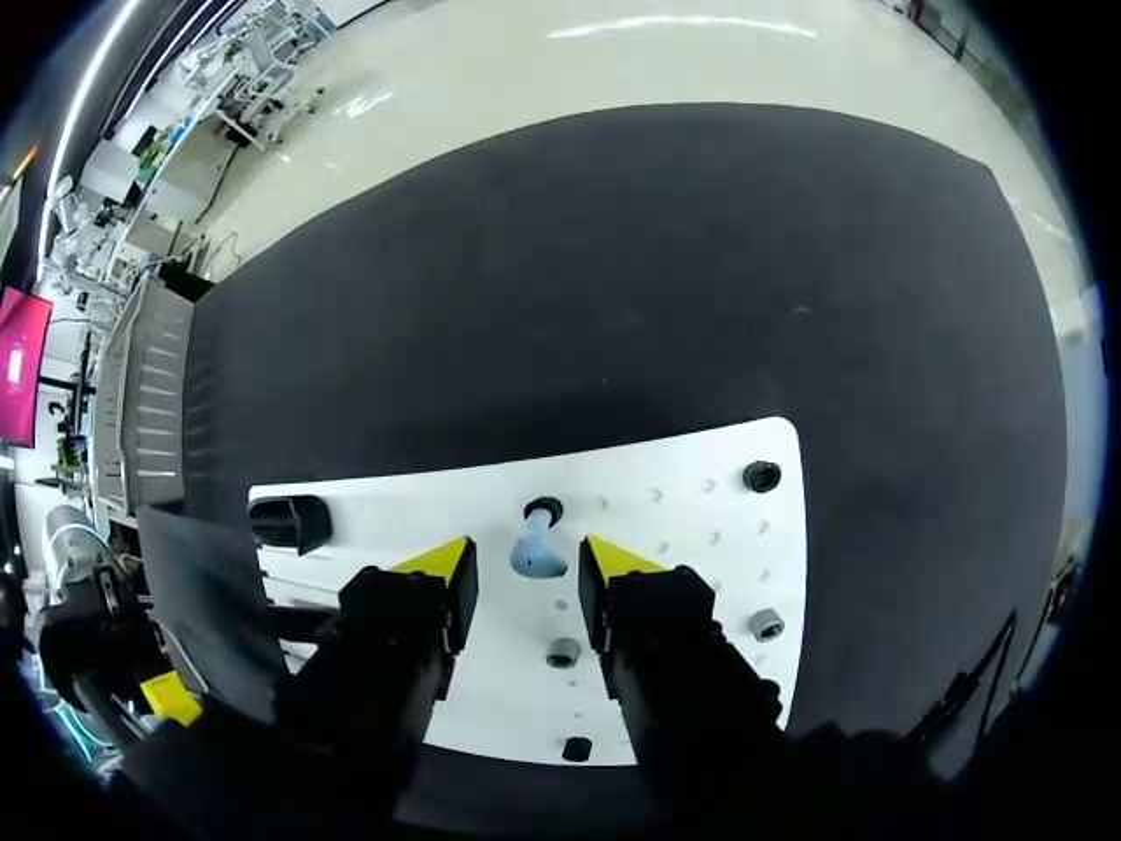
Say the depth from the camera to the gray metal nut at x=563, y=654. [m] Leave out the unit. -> 0.116
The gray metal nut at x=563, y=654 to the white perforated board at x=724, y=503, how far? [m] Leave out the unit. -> 0.082
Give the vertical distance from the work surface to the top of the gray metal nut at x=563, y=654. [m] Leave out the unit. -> 0.018
